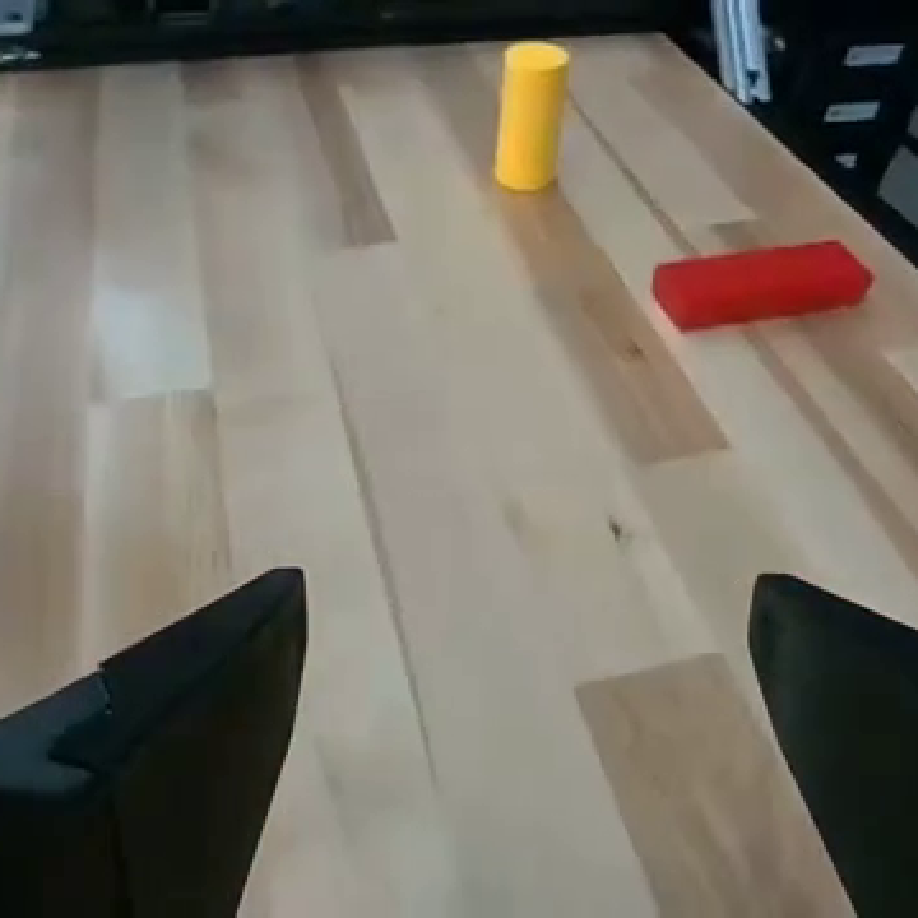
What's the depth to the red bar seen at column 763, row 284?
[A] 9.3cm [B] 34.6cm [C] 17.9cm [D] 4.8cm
[B]
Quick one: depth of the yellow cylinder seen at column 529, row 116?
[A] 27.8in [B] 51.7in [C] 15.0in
[C]
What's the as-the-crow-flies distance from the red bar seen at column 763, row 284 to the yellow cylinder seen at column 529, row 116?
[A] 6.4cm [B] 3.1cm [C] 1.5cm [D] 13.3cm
[D]
